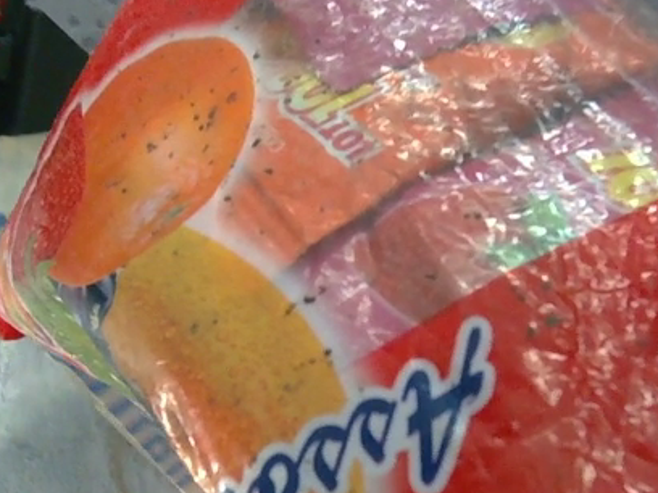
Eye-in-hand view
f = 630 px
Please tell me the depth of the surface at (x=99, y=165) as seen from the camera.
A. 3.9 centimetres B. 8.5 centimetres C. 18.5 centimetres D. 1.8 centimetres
B
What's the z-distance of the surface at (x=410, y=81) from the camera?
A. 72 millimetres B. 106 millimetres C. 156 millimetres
A
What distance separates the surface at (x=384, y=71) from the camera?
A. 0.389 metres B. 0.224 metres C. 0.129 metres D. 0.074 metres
D
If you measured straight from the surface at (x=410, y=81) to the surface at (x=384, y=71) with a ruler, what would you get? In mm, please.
3 millimetres
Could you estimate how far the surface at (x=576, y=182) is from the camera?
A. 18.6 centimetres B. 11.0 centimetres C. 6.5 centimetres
C
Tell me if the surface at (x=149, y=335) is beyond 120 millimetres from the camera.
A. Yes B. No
B
